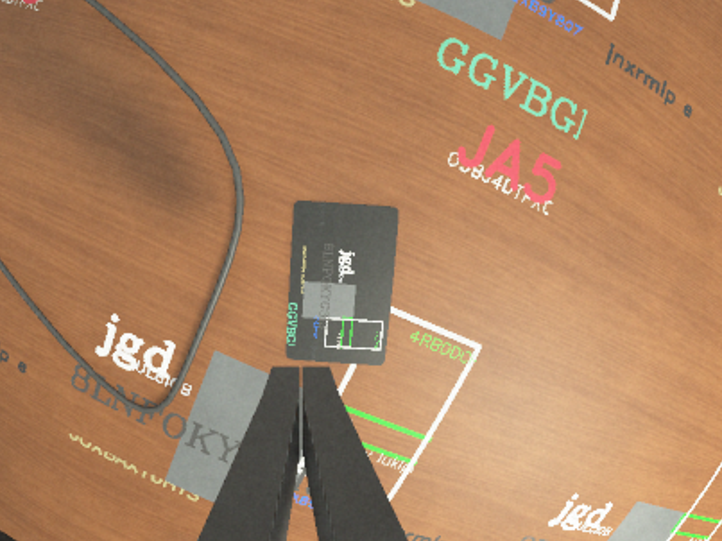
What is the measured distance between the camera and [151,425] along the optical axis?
26.2 centimetres

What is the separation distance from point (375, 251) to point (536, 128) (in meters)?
0.11

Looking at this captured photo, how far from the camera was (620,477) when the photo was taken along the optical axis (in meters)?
0.29

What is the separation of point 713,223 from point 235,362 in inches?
12.25

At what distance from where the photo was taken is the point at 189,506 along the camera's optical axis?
275mm

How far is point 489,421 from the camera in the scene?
0.886ft

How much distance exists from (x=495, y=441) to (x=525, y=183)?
0.15 metres

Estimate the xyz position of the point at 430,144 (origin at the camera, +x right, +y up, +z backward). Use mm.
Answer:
(37, 64, -238)

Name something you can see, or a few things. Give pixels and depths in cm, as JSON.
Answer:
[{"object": "card", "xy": [341, 282], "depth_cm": 24.9}]

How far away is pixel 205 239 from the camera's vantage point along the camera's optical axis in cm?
24.2

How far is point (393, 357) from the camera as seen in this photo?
259 millimetres

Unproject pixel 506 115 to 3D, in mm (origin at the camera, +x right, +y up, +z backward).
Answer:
(78, 80, -237)

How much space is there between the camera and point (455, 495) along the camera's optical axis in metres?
0.28

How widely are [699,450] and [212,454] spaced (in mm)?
352

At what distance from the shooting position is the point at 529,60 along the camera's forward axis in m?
0.23
